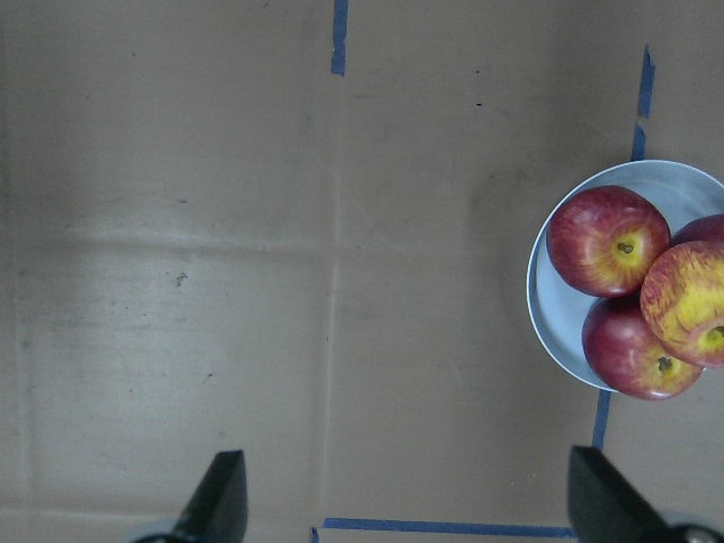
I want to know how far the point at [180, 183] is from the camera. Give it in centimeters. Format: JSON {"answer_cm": 41}
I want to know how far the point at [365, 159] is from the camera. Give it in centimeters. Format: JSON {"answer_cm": 41}
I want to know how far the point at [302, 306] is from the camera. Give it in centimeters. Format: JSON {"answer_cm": 42}
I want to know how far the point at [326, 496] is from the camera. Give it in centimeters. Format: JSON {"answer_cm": 45}
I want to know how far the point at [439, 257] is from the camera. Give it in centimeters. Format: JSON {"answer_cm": 42}
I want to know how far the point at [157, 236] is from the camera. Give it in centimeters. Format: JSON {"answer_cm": 41}
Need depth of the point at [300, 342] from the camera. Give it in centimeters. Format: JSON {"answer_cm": 43}
